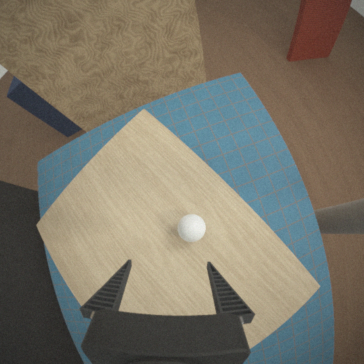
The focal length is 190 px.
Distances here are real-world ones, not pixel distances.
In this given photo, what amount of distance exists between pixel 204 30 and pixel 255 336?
225.4cm

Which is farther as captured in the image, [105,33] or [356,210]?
[105,33]

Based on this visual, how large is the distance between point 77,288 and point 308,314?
0.426 metres

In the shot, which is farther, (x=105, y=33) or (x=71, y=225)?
(x=105, y=33)

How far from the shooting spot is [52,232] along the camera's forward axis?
0.319m

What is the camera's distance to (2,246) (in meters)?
0.318

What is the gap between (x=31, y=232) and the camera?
0.450m

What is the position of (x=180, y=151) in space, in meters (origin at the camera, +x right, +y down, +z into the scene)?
(-0.001, -0.051, 0.311)

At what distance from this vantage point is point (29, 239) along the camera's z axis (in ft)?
1.402

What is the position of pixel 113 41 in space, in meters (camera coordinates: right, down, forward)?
(-0.180, -0.390, 0.390)

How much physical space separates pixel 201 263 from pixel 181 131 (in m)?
0.222

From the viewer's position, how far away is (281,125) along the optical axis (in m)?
1.149

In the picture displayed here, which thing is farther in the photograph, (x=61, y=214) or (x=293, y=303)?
(x=61, y=214)

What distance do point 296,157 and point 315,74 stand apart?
921 mm

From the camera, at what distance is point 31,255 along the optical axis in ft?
1.356

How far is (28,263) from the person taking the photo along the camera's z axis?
0.386 meters

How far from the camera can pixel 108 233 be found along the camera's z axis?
299 millimetres
